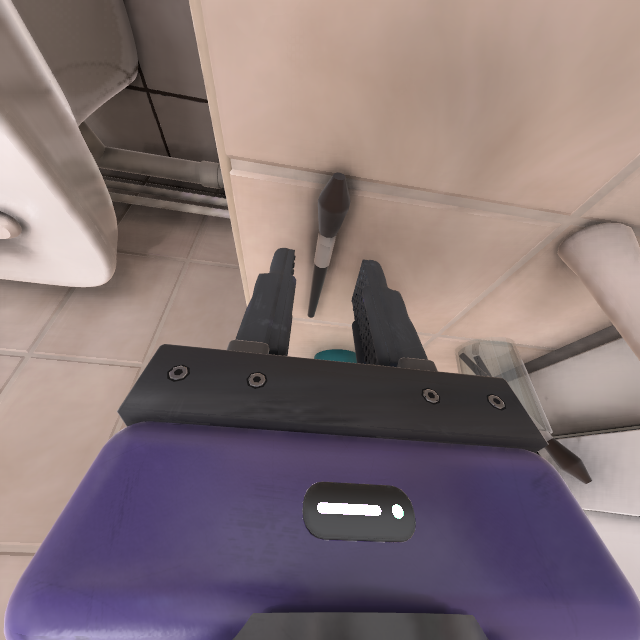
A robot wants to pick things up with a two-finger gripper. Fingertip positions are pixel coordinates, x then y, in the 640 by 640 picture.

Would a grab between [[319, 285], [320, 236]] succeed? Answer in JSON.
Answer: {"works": false, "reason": "too_narrow"}

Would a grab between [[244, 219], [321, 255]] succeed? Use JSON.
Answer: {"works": false, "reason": "finger_hits_object"}

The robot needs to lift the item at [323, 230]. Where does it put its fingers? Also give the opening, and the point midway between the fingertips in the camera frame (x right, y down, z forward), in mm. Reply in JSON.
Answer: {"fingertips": [[297, 260], [341, 267]], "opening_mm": 32, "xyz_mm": [0, -40, 189]}

